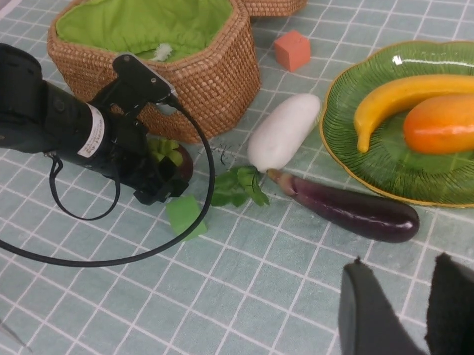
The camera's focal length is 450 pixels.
Q1. If the screen darkens row by row starting at the top, which of the orange cube near (292, 48) or the mango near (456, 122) goes dark first?
1) the orange cube
2) the mango
A1. 1

Q2. If you sort the orange cube near (292, 48) and the mango by negative x ascending, which is at index 0, the mango or the orange cube near (292, 48)?
1) the mango
2) the orange cube
A2. 1

Q3. Which vertical edge of the picture, right or left, is nearest to the mango?
1) left
2) right
A3. 2

Q4. Sweeping your gaze up the frame from its lower edge, which would you notice first, the orange cube near (292, 48) or the mango?
1) the mango
2) the orange cube
A4. 1

